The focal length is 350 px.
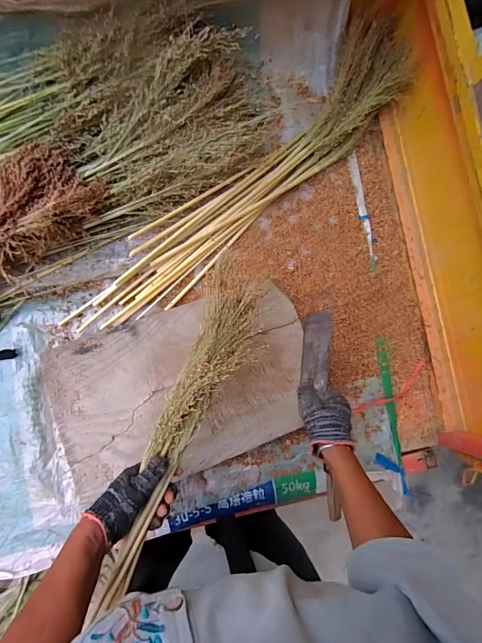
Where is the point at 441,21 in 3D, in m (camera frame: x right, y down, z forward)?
(0.355, -0.529, 0.625)

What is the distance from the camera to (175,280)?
2.384ft

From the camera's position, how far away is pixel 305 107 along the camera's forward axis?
33.12 inches

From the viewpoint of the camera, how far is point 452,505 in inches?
50.96

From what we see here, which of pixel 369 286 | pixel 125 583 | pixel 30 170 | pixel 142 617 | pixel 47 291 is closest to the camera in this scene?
pixel 142 617

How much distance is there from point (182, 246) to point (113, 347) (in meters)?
0.247

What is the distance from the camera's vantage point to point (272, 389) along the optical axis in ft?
2.262

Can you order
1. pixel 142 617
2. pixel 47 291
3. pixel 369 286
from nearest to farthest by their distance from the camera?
1. pixel 142 617
2. pixel 47 291
3. pixel 369 286

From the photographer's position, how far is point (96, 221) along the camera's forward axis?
2.259ft

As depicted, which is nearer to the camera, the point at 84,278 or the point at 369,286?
the point at 84,278

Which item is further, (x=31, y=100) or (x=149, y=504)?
(x=31, y=100)

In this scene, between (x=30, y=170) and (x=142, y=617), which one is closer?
(x=142, y=617)

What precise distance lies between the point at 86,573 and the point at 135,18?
2.782ft

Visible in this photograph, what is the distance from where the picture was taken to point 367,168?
0.834 metres

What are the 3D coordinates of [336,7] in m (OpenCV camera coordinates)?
(0.195, -0.643, 0.725)

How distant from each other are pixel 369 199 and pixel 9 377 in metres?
0.840

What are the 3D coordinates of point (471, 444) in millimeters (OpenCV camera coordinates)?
(437, 234, 670)

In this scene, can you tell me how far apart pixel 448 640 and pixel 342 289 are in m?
0.602

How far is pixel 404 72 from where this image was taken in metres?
0.739

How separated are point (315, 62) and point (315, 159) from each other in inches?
9.16

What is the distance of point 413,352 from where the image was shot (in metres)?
0.784

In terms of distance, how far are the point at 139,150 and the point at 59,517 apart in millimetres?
689

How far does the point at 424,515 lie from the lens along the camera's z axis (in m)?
1.283
